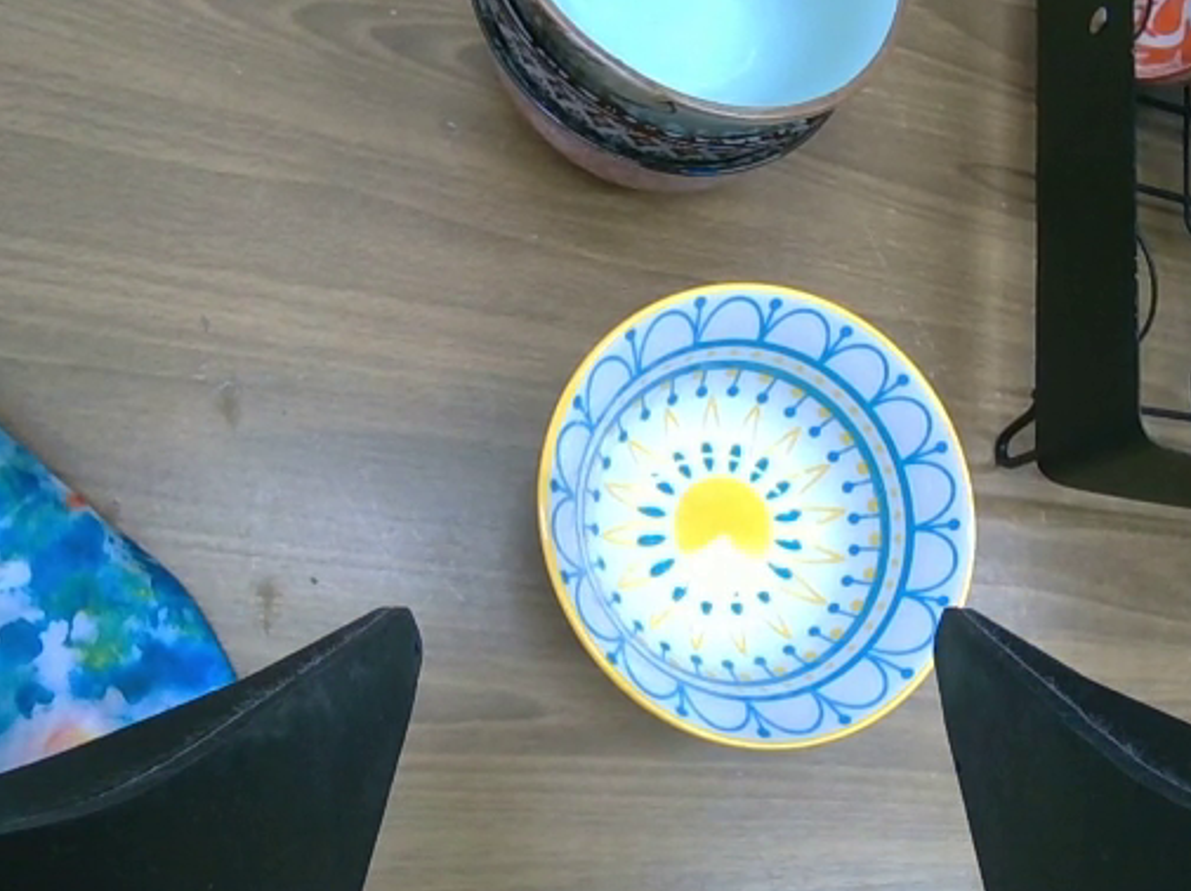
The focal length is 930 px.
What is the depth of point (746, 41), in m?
0.270
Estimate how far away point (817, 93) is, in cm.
24.1
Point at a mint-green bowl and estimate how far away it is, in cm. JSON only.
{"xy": [689, 34], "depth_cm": 26.7}
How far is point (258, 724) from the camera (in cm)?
9.9
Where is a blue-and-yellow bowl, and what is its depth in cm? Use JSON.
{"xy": [758, 507], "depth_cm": 28.6}
